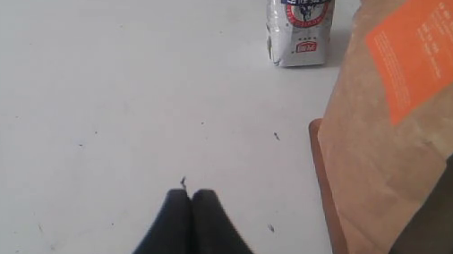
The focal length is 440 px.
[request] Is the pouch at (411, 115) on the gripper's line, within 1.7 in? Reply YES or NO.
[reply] NO.
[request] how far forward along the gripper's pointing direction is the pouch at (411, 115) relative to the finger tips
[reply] Something like 2.4 in.
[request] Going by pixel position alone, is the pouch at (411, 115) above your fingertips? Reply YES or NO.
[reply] YES.
